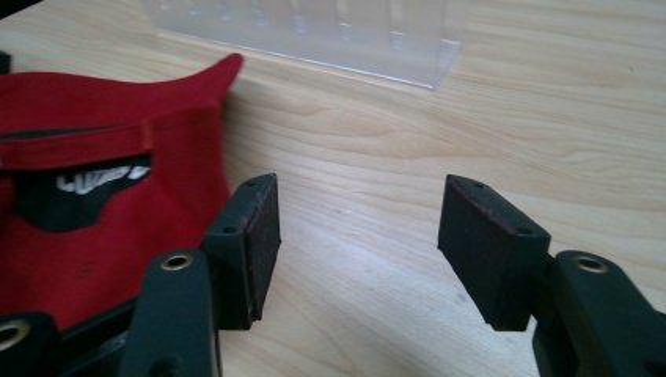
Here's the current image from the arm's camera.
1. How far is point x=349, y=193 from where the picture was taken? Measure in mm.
189 millimetres
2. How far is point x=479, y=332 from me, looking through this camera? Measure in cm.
13.8 centimetres
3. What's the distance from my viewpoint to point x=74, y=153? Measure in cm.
19.5 centimetres
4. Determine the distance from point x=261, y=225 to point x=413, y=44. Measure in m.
0.186 metres
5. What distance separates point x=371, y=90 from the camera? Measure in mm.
244 millimetres
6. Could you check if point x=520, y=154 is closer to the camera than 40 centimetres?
yes
